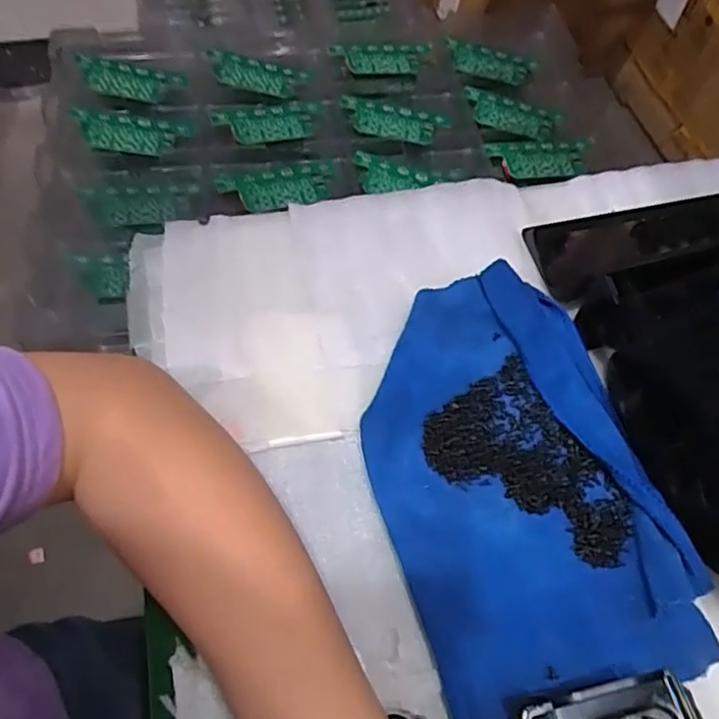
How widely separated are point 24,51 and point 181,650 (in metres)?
1.52

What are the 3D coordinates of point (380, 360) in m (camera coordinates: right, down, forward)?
(0.013, 0.000, 0.377)

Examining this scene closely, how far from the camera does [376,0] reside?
1.45 m

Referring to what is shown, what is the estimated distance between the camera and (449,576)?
320 mm

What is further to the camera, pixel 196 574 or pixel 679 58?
pixel 679 58

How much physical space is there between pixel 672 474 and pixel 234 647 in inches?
9.20

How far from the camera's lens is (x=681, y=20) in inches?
56.82

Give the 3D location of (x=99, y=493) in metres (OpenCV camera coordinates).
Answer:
(-0.116, 0.059, 0.274)

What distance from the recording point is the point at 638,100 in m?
1.70

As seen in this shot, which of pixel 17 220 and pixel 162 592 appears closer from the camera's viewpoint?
pixel 162 592

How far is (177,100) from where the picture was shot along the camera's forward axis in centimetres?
74.4

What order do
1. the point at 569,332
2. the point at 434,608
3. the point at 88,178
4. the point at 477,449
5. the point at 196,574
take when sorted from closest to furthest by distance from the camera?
the point at 196,574, the point at 434,608, the point at 477,449, the point at 569,332, the point at 88,178

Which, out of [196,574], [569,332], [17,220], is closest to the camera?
[196,574]

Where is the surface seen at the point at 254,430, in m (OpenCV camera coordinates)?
(-0.060, 0.040, 0.351)

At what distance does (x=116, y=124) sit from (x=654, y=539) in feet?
2.17

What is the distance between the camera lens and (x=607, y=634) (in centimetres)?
30.5

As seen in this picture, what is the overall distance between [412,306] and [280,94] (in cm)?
49.2

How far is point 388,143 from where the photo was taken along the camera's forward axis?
726mm

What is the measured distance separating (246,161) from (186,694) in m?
0.55

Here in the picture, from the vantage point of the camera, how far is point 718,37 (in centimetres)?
134.6

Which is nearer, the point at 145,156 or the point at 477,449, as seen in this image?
the point at 477,449

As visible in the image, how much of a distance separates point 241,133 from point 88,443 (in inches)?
20.66

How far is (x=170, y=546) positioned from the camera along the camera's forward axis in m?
0.27
